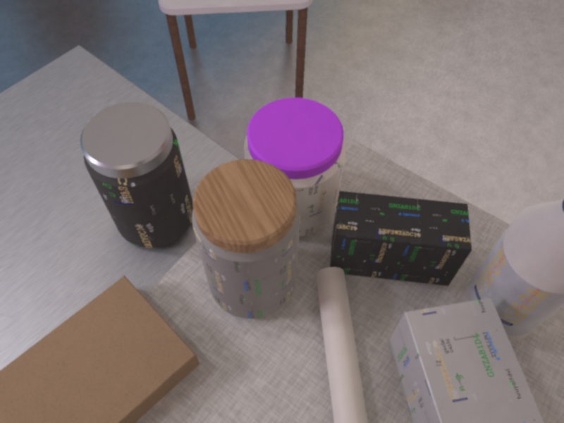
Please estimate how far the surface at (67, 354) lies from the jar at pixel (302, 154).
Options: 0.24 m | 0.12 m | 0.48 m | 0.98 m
0.24 m
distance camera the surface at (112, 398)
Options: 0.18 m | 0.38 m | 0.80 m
0.38 m
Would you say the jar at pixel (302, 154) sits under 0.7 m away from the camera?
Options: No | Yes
Yes
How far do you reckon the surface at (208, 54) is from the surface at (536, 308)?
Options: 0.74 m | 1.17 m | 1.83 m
1.83 m
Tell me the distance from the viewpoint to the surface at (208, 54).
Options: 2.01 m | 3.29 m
2.01 m
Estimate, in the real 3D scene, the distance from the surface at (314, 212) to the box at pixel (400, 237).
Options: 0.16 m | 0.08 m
0.08 m
